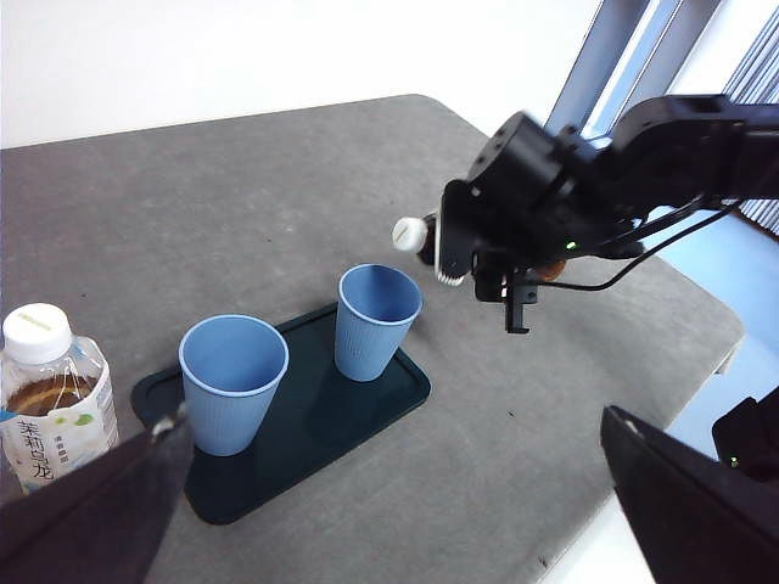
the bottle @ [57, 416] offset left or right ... 7.5 in left
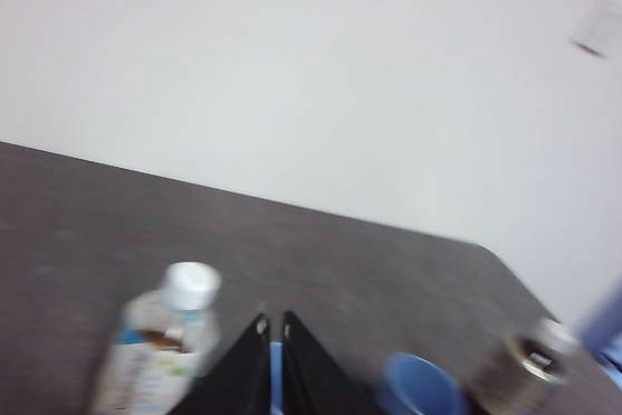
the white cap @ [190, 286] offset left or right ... 2.3 in left
